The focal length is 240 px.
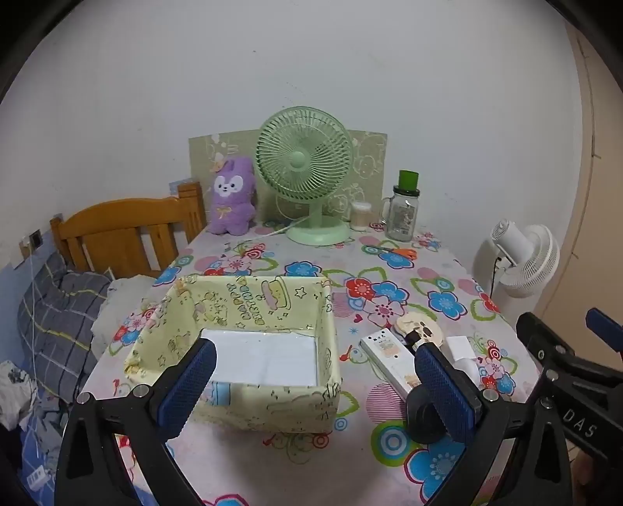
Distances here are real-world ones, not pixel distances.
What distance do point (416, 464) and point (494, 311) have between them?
1.109ft

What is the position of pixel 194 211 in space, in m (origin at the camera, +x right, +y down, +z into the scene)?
(-0.368, -0.186, 0.661)

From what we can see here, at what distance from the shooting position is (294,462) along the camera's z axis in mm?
182

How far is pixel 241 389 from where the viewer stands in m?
0.158

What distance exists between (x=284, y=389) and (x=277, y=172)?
1.418 feet

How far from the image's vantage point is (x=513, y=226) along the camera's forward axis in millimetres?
567

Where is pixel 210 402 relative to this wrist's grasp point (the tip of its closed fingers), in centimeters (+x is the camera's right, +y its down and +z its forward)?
(-8.2, 6.9, 2.7)

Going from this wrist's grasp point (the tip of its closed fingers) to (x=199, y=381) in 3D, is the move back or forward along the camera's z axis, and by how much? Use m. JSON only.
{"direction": "back", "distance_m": 0.042}

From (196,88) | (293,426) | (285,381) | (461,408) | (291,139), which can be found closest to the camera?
(461,408)

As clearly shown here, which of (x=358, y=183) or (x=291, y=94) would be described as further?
(x=358, y=183)

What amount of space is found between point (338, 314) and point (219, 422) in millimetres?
241

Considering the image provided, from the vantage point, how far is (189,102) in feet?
1.698

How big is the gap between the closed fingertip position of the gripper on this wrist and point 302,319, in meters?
0.189

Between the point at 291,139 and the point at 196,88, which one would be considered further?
the point at 196,88

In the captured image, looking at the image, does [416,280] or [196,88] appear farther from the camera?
[196,88]

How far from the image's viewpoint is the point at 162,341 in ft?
0.714

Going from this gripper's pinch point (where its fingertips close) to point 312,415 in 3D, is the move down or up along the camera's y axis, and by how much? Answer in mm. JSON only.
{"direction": "down", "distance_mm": 84}

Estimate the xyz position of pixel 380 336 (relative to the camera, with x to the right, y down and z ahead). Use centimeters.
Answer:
(9.0, 8.7, 30.8)

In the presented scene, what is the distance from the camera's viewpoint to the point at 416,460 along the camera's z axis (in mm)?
173

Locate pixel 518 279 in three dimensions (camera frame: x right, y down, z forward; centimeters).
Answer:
(68.3, 2.4, 58.1)

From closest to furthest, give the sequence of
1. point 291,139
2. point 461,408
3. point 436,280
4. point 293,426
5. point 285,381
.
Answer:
1. point 461,408
2. point 293,426
3. point 285,381
4. point 291,139
5. point 436,280

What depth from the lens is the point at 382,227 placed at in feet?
2.285

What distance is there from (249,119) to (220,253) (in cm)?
39.2

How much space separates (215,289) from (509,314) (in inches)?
56.65

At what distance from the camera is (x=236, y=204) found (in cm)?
60.3

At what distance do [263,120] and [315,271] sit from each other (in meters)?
0.462

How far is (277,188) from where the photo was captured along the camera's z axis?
50.1 cm
